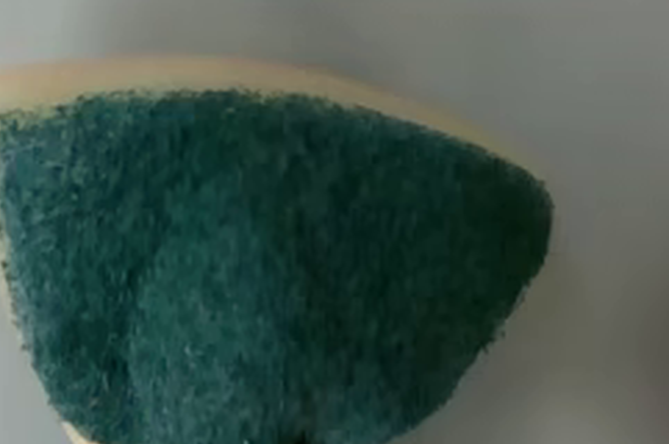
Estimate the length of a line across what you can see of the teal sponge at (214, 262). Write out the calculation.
Real size ≈ 4.3 cm
Endpoints: (83, 434), (336, 103)
Apparent size = √((336 − 83)² + (434 − 103)²) = 417 px
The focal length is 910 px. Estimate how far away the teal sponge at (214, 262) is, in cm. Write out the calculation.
Distance from the camera = focal length × real size / apparent size = 910 × 4.3 / 417 = 9.4 cm
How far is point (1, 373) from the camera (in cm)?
12.4
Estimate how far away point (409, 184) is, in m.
0.10
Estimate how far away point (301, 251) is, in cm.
9.2
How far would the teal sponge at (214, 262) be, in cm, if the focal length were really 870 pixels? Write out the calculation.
Distance from the camera = focal length × real size / apparent size = 870 × 4.3 / 417 = 9.0 cm
